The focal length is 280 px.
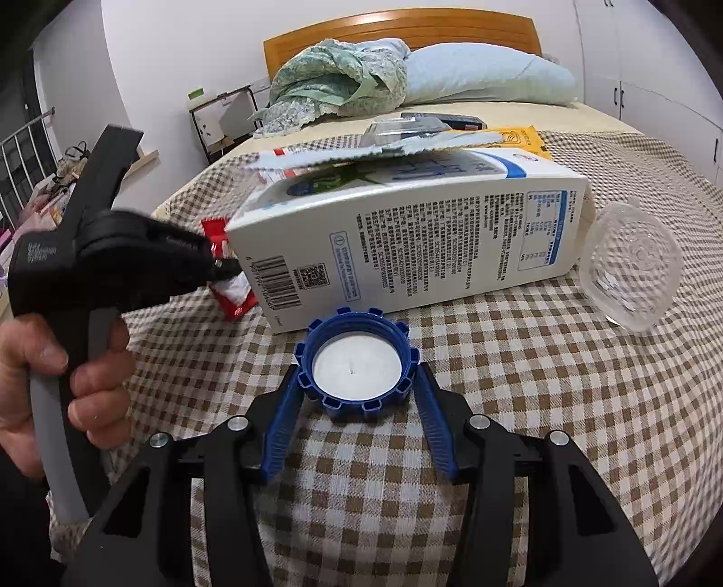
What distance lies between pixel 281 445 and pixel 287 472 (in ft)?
0.098

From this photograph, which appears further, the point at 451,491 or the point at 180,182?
the point at 180,182

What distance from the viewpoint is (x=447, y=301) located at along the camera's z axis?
0.484 ft

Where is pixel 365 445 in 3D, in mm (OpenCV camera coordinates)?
(2, 58, 100)

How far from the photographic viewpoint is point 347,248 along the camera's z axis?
0.120m

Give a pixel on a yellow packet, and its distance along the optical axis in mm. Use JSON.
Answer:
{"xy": [515, 139], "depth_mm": 188}

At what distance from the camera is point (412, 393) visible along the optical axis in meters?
0.113

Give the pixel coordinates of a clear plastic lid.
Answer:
(633,266)

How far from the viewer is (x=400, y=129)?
283mm

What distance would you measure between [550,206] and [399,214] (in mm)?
81

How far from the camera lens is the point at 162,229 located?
10.3 centimetres

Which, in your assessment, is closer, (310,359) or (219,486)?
(219,486)

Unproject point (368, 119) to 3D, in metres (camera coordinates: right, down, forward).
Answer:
(0.024, -0.543, 0.714)

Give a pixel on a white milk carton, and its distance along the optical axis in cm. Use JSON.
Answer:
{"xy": [407, 239], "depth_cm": 11.9}

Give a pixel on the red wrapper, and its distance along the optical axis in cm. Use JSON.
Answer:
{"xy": [231, 297], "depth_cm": 17.0}

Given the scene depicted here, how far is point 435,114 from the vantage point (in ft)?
1.075

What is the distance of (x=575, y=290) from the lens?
0.130 metres

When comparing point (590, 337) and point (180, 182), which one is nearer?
point (590, 337)

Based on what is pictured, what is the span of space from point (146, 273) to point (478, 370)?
158 mm

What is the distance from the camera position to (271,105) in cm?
82.9

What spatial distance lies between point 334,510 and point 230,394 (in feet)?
0.278

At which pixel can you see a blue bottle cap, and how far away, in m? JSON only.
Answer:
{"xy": [357, 364], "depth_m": 0.121}
